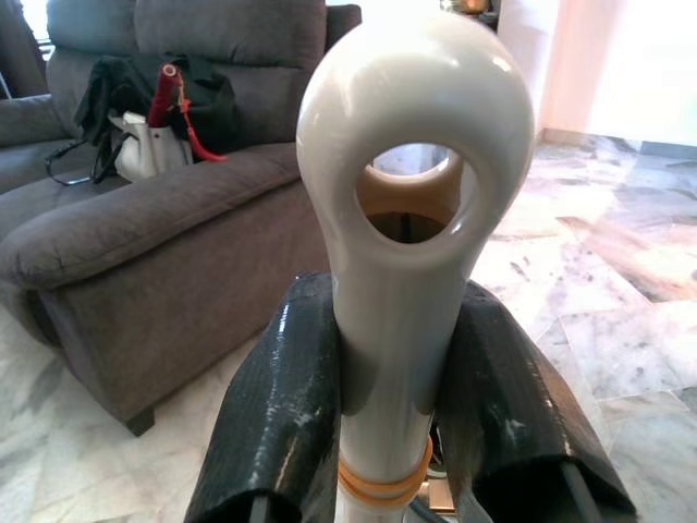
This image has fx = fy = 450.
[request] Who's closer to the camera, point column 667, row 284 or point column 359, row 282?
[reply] Point column 359, row 282
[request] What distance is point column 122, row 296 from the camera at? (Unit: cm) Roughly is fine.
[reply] 84 cm
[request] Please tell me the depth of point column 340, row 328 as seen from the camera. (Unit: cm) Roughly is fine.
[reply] 7 cm
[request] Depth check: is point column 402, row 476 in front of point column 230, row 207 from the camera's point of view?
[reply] Yes
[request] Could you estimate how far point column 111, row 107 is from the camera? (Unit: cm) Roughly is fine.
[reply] 111 cm
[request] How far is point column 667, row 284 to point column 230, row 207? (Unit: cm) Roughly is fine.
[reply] 138 cm
